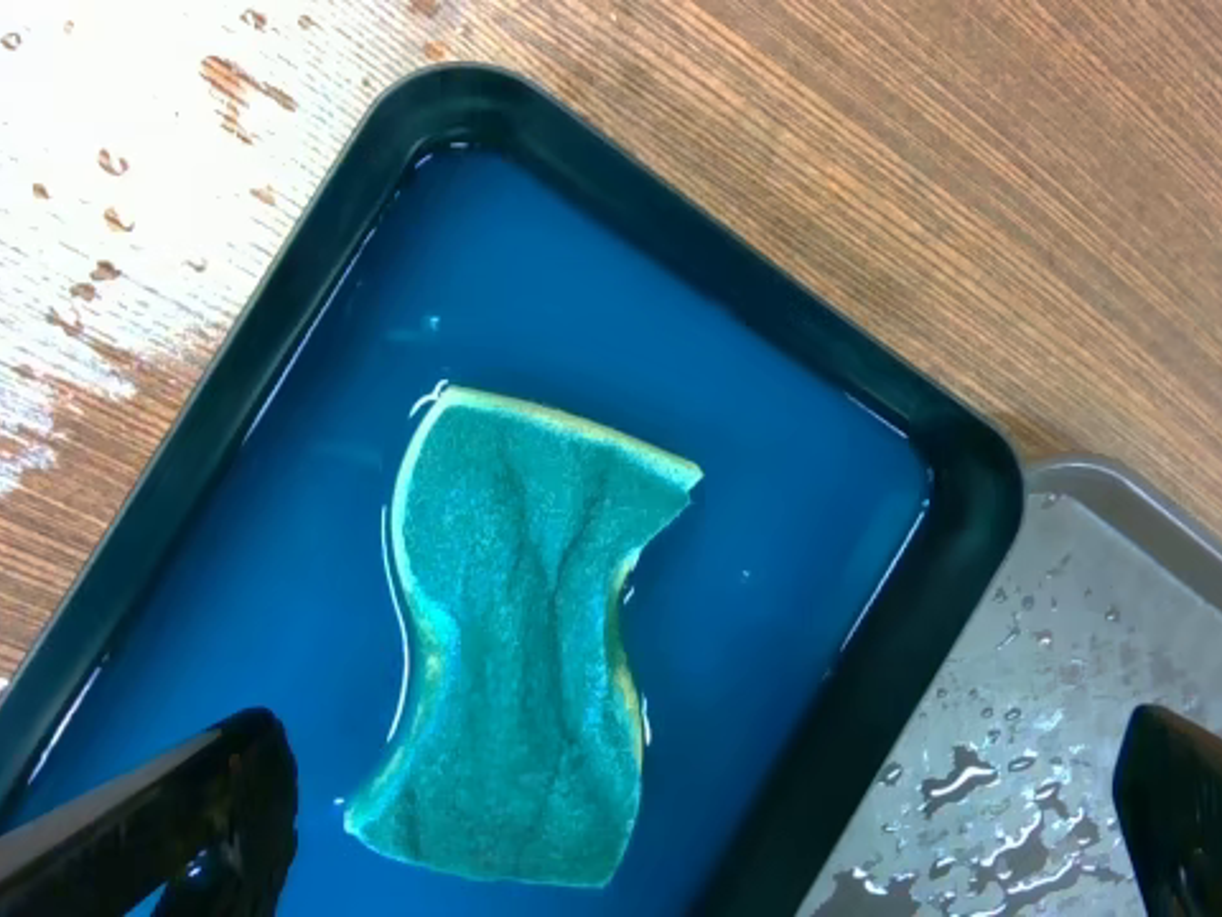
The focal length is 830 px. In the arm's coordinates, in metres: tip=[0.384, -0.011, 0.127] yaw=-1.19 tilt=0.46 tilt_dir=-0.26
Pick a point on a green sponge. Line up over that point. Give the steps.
Green sponge: at (533, 505)
Where the gripper would land: (572, 561)
Error right in the image ≈ -0.009 m
Error up in the image ≈ 0.013 m
Image right, in the arm's axes = (cos(yaw), sin(yaw)) = (cos(-1.19), sin(-1.19)) = (0.372, -0.928)
Image up, in the arm's axes = (-sin(yaw), cos(yaw)) = (0.928, 0.372)
Move = error right × image right + error up × image up = -0.009 × (0.372, -0.928) + 0.013 × (0.928, 0.372) = (0.009, 0.013) m
Goal = tip + move = (0.384, -0.011) + (0.009, 0.013) = (0.393, 0.002) m
Length of the move = √(0.009² + 0.013²) = 0.016 m
Lined up before moving (within 0.02 m)? 0.016 < 0.02, so yes
